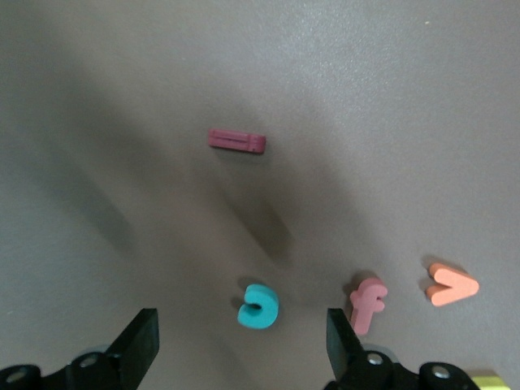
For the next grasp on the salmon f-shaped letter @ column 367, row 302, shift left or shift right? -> Right
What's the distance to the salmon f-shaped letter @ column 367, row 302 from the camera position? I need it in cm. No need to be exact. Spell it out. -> Seventeen centimetres
